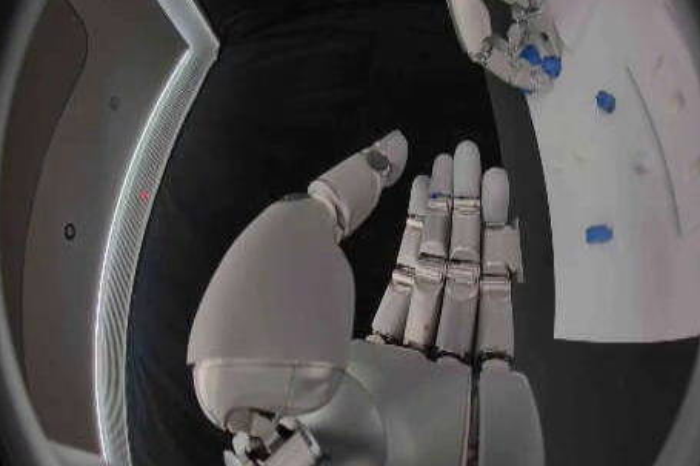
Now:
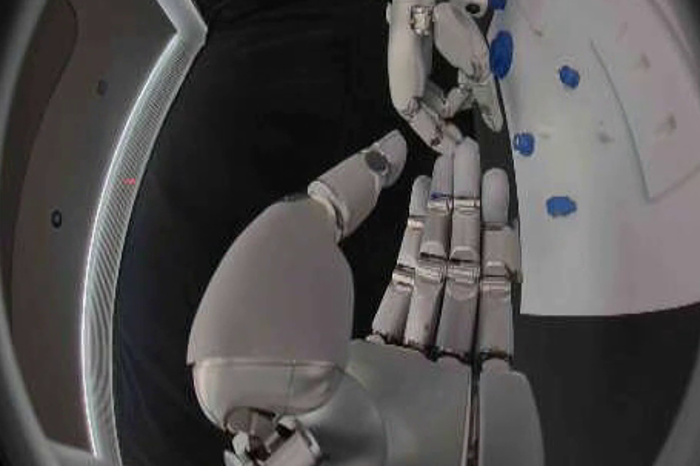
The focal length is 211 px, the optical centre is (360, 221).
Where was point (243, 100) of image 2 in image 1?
[257, 115]
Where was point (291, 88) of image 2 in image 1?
[305, 102]
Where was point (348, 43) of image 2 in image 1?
[361, 55]
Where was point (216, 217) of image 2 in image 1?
[231, 233]
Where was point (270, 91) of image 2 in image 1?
[284, 105]
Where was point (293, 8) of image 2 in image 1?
[304, 21]
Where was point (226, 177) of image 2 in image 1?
[242, 193]
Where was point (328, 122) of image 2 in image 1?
[344, 136]
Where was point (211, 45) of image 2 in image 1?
[223, 60]
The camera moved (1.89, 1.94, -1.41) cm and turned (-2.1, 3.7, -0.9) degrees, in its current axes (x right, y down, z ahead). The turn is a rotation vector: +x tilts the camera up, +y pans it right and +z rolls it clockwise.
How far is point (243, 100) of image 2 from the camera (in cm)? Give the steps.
Same point in image 1: (257, 115)
Lens distortion: too large to triangulate
Depth by eye: about 97.8 cm
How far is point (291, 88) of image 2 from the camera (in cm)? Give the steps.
Same point in image 1: (305, 102)
Lens distortion: too large to triangulate
Depth by eye: about 94.4 cm
